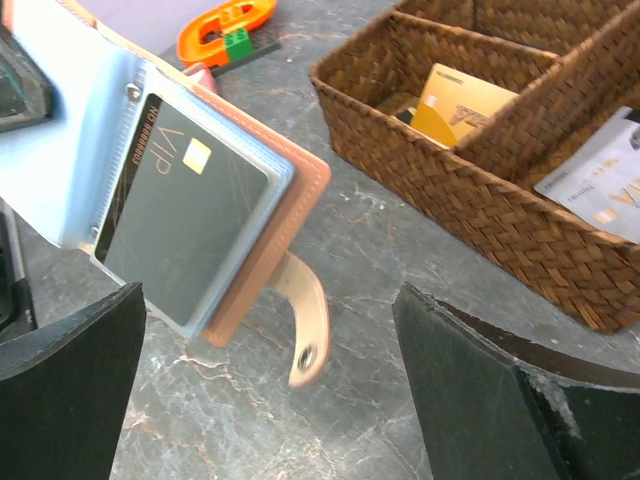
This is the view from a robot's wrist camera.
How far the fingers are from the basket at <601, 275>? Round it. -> 7in.
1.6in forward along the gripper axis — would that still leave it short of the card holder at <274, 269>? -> No.
